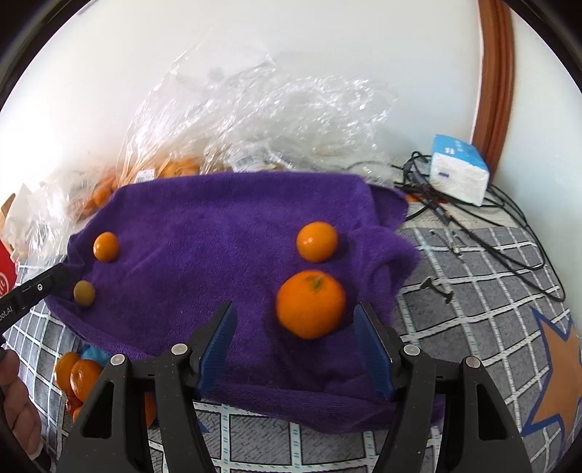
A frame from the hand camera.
The smaller orange near (316,242) has a width of 3 cm.
Measured point to point, the purple towel near (218,225) and the white-blue box near (459,173) are 31 cm apart.
Comparing the large mandarin near (310,303) with the white-blue box near (459,173), the object at greater depth is the white-blue box.
